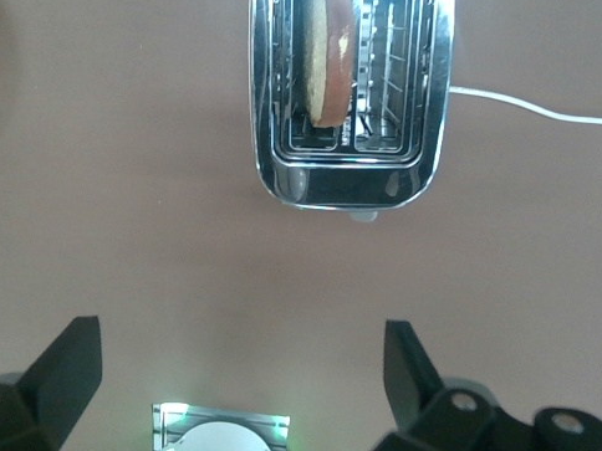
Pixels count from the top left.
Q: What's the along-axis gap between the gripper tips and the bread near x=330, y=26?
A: 16.4 cm along the approach axis.
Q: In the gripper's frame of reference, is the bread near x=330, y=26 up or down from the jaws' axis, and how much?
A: Approximately 12.6 cm up.
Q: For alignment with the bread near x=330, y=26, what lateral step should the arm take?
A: For the bread near x=330, y=26: 4.5 cm right.
